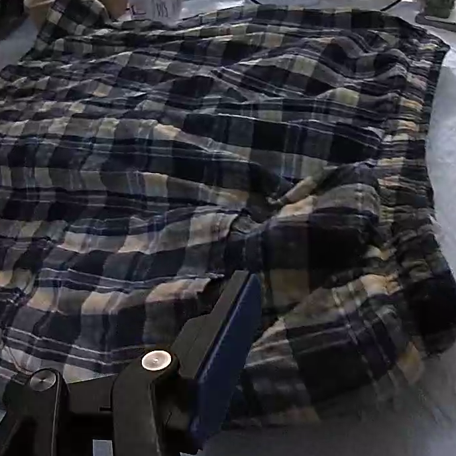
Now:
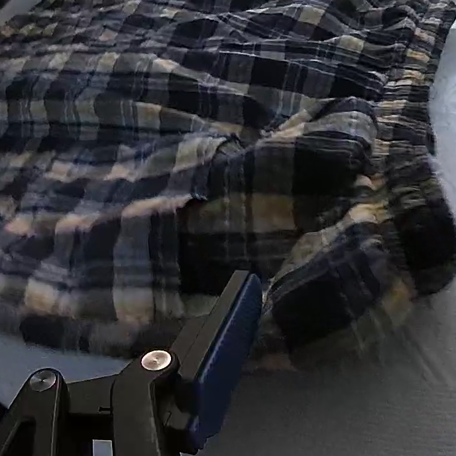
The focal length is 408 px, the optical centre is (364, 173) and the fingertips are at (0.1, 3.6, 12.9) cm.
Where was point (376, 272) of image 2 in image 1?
[393, 338]
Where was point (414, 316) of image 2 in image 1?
[426, 372]
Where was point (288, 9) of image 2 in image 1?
[281, 60]
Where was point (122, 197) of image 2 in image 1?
[142, 274]
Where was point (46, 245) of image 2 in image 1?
[72, 324]
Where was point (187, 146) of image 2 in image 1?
[200, 221]
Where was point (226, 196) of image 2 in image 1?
[243, 274]
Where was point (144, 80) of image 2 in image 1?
[147, 148]
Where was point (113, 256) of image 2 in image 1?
[143, 340]
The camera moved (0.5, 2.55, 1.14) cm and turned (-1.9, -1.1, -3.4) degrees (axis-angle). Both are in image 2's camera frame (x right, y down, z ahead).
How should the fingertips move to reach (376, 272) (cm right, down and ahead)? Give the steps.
In image 1: (393, 338)
Lens distortion: too large to triangulate
Depth by eye ≈ 13.2 cm
Right of the camera = (x − centre x) × depth / focal length = (376 − 364) × 13.2 / 408 = 0.4 cm
Down from the camera = (y − centre y) × depth / focal length = (272 − 173) × 13.2 / 408 = 3.2 cm
From the fingertips = (right, down, depth) − fingertips = (0.4, 3.2, 13.2) − (0.1, 3.6, 12.9) = (0.3, -0.4, 0.3) cm
Would the fingertips close on that exact spot? yes
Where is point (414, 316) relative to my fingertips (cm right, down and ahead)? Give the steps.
In image 1: (426, 372)
Lens distortion: too large to triangulate
Depth by eye ≈ 15.6 cm
Right of the camera ≈ 2.0 cm
Down from the camera ≈ 5.8 cm
From the fingertips = (right, down, depth) − fingertips = (2.0, 5.8, 15.6) − (0.1, 3.6, 12.9) = (1.9, 2.2, 2.7) cm
Would the fingertips close on that exact spot? no
